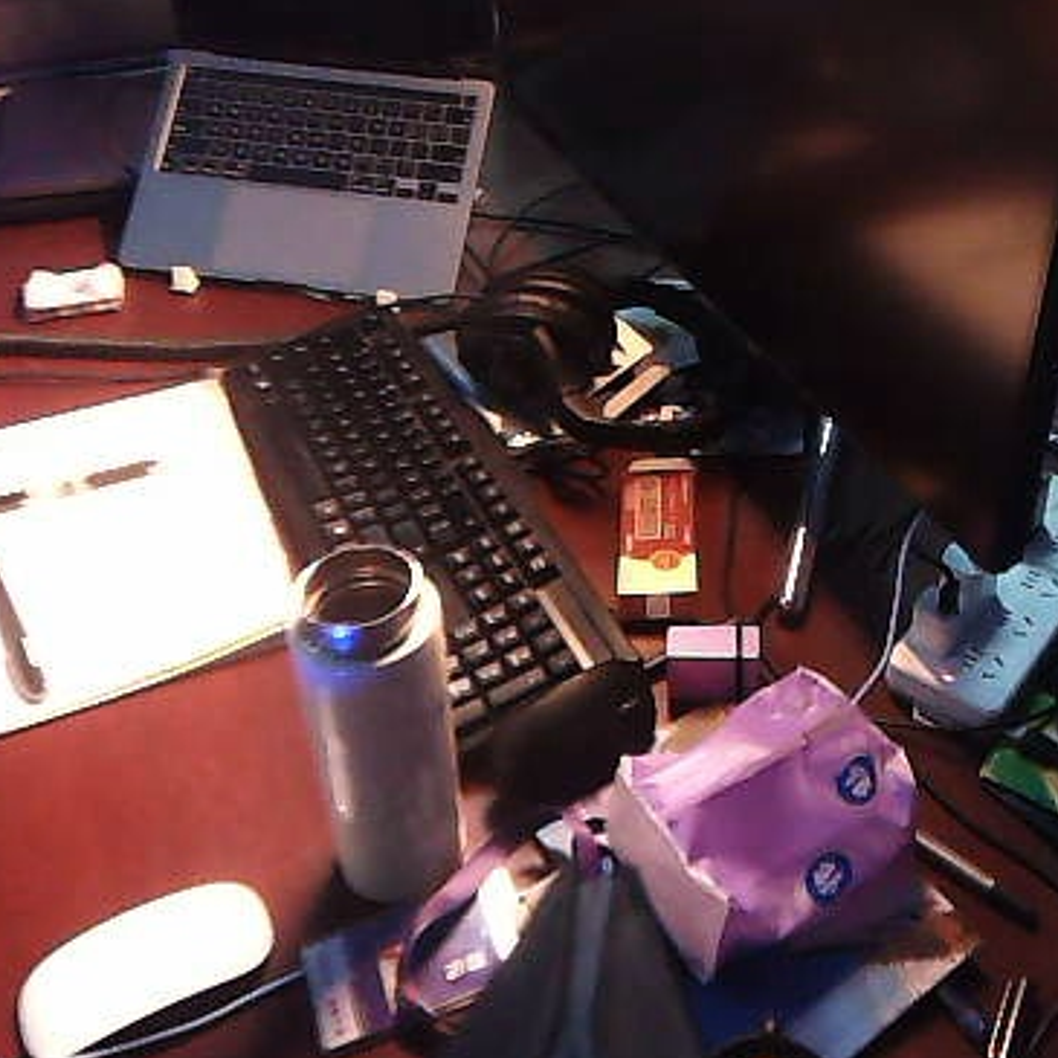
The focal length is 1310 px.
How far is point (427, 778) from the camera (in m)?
0.645
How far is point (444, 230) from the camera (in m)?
1.159
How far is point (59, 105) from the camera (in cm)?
139.8
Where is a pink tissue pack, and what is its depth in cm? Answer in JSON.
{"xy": [772, 821], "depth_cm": 64.2}
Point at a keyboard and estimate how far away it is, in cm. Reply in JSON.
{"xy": [430, 482], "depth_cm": 91.4}
